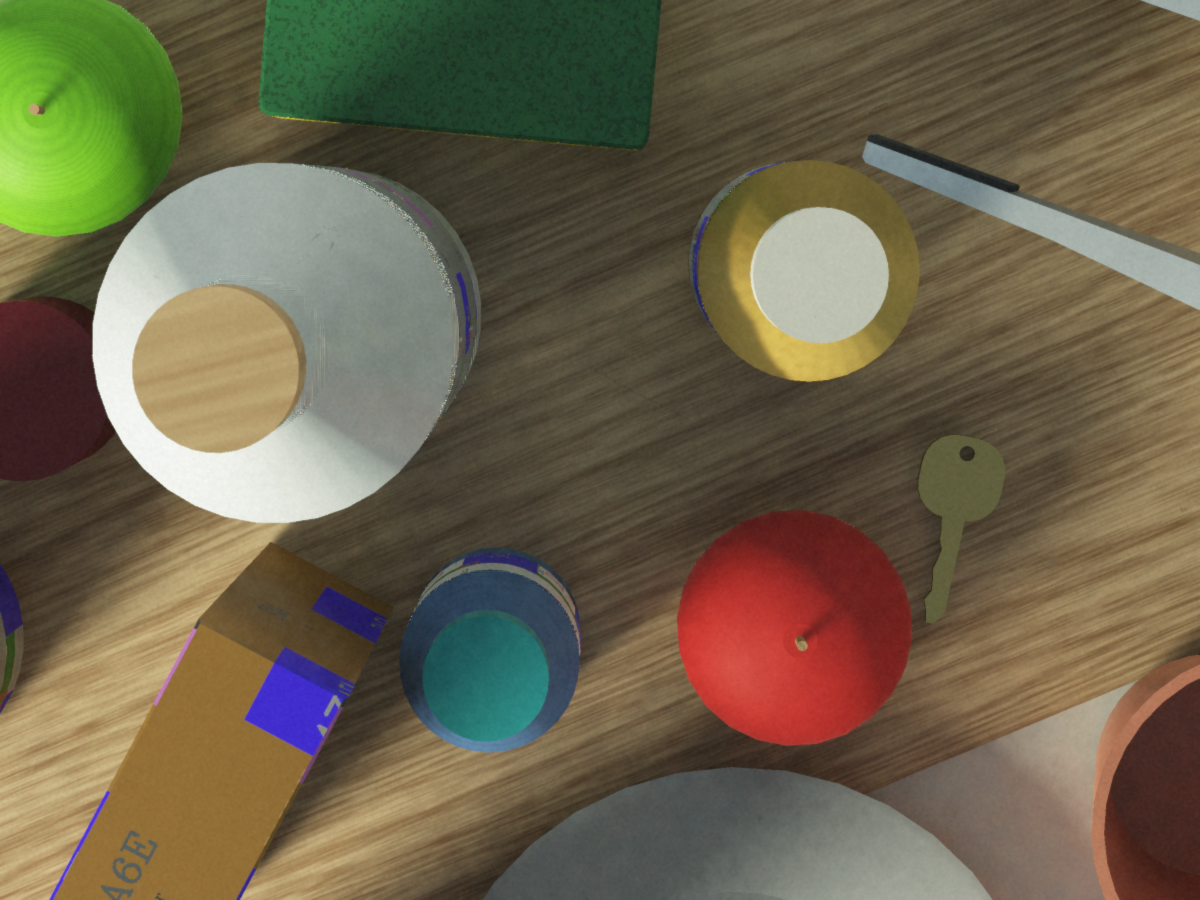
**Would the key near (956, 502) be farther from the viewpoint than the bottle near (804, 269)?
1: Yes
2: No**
1: Yes

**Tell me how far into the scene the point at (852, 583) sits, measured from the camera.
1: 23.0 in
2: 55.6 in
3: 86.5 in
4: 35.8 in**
4: 35.8 in

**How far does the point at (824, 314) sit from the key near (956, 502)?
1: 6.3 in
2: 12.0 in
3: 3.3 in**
1: 6.3 in

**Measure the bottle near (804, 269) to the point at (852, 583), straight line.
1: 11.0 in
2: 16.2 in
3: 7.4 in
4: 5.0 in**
4: 5.0 in

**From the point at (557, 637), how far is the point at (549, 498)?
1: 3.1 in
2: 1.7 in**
1: 3.1 in

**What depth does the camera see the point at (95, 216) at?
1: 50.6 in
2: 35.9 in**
2: 35.9 in

